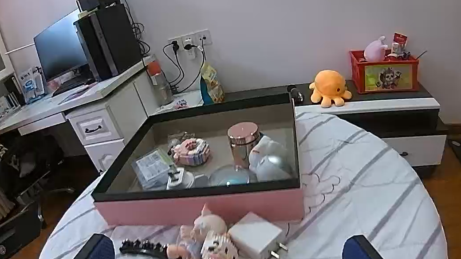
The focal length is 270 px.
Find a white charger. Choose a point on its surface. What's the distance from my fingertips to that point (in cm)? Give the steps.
Where the fingertips would meet: pixel (228, 235), depth: about 12.9 cm
White charger: pixel (257, 237), depth: about 27.4 cm
Forward = object depth - fingertip depth = 27.4 - 12.9 = 14.5 cm
Right of the fingertips: about 3.1 cm
Down from the fingertips: about 4.3 cm
Total distance = sqrt(forward^2 + right^2 + down^2) = sqrt(14.5^2 + 3.1^2 + 4.3^2) = 15.4 cm
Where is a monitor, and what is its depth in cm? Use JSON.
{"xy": [57, 45], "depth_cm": 142.1}
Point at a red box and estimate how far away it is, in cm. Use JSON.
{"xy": [392, 75], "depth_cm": 107.7}
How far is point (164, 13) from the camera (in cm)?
136.1
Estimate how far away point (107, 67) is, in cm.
126.8
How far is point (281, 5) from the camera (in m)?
1.211
